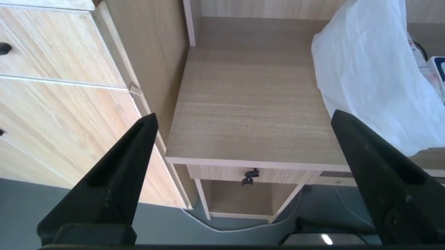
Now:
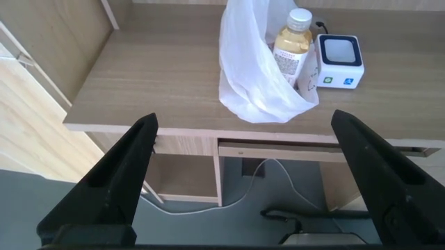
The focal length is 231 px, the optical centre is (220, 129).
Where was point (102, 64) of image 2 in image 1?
[189, 87]
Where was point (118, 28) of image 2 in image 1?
[195, 44]
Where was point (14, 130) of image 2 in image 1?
[80, 152]
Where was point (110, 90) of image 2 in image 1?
[207, 117]
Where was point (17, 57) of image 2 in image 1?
[129, 88]
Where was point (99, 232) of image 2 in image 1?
on the gripper
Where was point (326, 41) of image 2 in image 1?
[442, 64]
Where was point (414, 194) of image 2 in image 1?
on the gripper
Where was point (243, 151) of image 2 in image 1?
[341, 180]
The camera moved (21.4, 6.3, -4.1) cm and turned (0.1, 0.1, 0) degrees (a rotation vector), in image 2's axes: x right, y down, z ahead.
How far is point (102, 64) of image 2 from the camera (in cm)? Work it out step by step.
Same point in image 1: (189, 87)
Lens distortion: small
Corrected for the turn = (189, 87) rotated by (-0.1, -0.1, 0) degrees = (189, 87)
Disparity in x = 189 - 102 = 87 px
Pixels from centre = 189 - 220 = -31 px
Depth = (focal length × move right - pixels from centre × move ahead) / disparity = (231 × 21.4 - (-31) × (-4.1)) / 87 = (4943.4 - 127.1) / 87 = 4816.3 / 87 = 55.4 cm
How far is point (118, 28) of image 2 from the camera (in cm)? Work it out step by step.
Same point in image 1: (195, 44)
Lens distortion: small
Corrected for the turn = (195, 44) rotated by (-0.1, -0.1, 0) degrees = (195, 44)
Disparity in x = 195 - 118 = 77 px
Pixels from centre = 195 - 220 = -25 px
Depth = (focal length × move right - pixels from centre × move ahead) / disparity = (231 × 21.4 - (-25) × (-4.1)) / 77 = (4943.4 - 102.5) / 77 = 4840.9 / 77 = 62.9 cm
